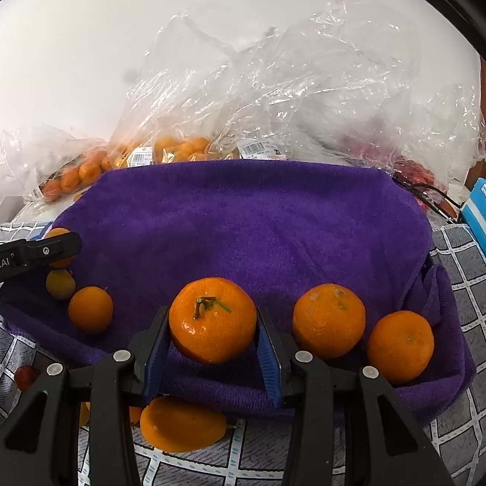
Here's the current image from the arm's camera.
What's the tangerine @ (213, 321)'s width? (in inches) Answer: ~1.6 in
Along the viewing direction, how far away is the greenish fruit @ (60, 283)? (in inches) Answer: ~6.2 in
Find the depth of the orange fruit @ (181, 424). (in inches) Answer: ~3.2 in
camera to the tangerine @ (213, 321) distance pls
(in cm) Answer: ~9.6 cm
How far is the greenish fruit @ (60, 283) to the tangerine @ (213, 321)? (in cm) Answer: ~14.1 cm
